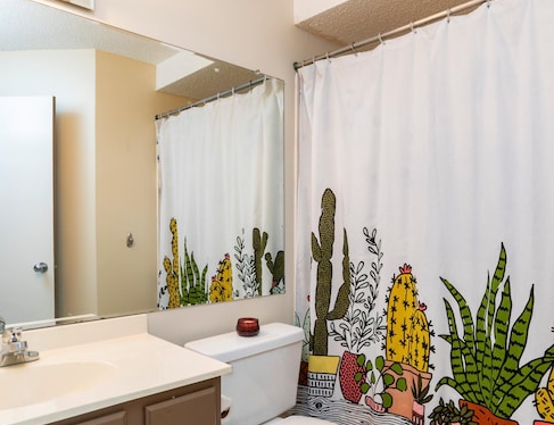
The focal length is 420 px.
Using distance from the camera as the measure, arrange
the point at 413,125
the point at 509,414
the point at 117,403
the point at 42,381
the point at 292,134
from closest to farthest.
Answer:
the point at 117,403, the point at 42,381, the point at 509,414, the point at 413,125, the point at 292,134

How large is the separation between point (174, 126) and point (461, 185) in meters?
1.17

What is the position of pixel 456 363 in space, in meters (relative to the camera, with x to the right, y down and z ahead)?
(0.70, 0.59, 1.64)

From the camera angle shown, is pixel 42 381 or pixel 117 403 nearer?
pixel 117 403

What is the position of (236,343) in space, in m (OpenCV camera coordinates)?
(-0.17, 0.53, 1.69)

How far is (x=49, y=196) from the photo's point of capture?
4.65ft

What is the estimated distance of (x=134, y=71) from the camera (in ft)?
5.33

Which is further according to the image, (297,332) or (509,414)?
(297,332)

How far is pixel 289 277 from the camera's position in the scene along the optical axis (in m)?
2.21

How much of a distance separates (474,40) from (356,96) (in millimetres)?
536

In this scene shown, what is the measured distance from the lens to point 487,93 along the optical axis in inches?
63.7

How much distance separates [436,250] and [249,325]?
832 millimetres

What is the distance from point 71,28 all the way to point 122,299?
967mm

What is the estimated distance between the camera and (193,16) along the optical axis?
1789 millimetres

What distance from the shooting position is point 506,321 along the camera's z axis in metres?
1.53

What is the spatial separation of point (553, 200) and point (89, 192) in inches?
63.4

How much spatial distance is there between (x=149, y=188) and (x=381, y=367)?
49.5 inches

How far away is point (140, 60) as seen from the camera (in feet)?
5.36

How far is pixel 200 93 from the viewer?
6.05 feet

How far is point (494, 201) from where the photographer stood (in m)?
1.59

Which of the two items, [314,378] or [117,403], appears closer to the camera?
[117,403]

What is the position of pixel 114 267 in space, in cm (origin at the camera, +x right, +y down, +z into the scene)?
(-61, 21, 155)

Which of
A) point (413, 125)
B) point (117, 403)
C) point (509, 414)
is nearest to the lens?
point (117, 403)
